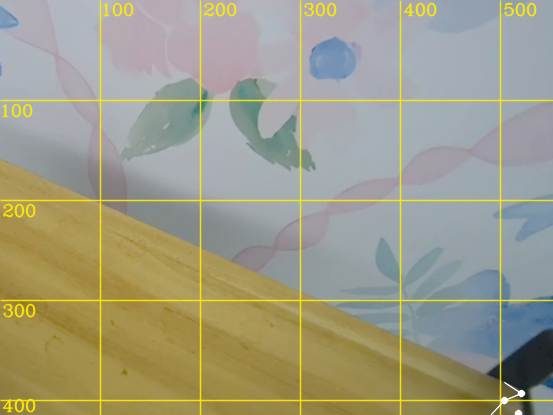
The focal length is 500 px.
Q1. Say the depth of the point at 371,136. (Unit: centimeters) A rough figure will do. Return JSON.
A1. {"result_cm": 43}

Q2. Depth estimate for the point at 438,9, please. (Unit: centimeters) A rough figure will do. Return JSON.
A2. {"result_cm": 38}

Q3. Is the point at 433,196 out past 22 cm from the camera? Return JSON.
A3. {"result": true}

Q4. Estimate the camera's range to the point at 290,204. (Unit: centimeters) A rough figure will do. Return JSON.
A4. {"result_cm": 46}

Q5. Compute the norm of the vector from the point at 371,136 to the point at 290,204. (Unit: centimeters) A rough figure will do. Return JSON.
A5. {"result_cm": 8}

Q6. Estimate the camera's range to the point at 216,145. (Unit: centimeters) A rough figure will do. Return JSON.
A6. {"result_cm": 43}

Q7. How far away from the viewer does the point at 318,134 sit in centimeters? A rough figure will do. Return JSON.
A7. {"result_cm": 42}

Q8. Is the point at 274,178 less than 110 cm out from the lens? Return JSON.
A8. {"result": true}

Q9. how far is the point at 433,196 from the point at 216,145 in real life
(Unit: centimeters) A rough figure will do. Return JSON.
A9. {"result_cm": 17}

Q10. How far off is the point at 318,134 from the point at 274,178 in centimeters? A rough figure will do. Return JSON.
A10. {"result_cm": 5}

